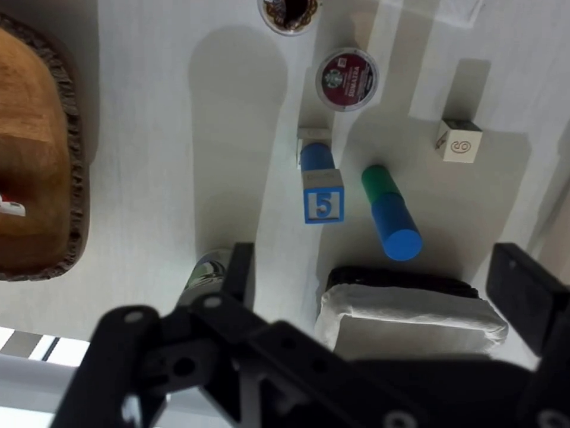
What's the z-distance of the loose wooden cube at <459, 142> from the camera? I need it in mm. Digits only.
383
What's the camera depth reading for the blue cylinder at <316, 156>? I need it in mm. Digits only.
358
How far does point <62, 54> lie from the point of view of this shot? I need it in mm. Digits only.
321
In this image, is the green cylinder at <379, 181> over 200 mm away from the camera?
Yes
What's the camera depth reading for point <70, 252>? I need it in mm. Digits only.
399
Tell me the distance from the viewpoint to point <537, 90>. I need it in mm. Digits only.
389
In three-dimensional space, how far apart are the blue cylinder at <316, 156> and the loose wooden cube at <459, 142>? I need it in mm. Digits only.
131
